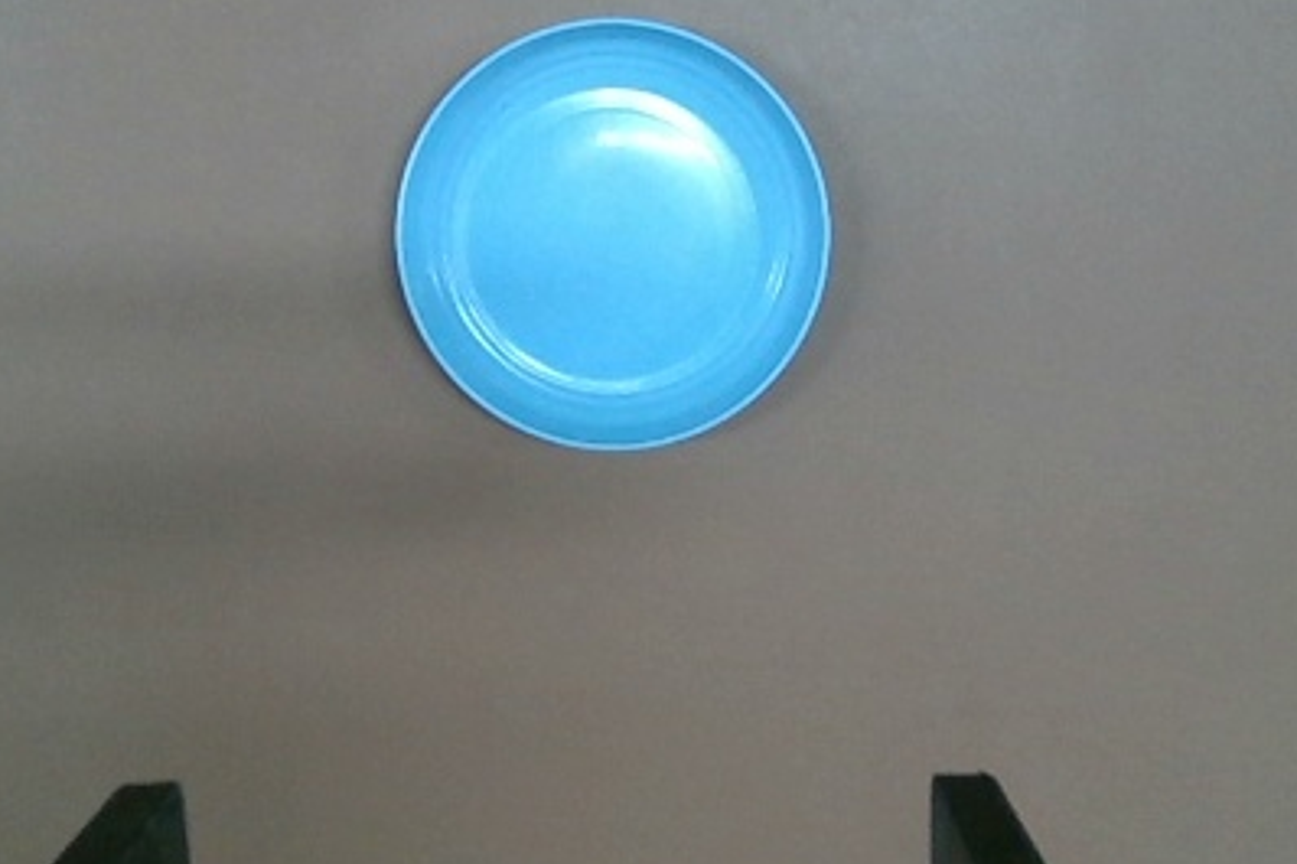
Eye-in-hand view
The true width of the blue plate near column 614, row 233 is 201 mm.
